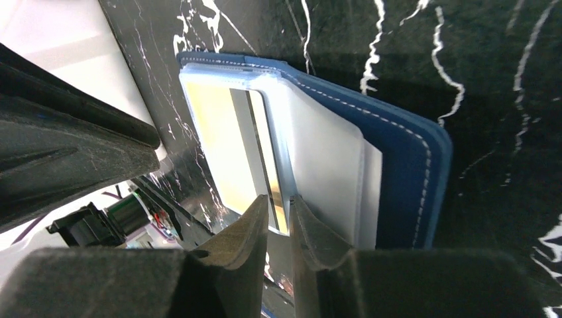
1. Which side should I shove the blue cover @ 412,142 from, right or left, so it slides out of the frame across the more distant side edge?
right
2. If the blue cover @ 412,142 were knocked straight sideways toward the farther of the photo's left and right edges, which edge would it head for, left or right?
left
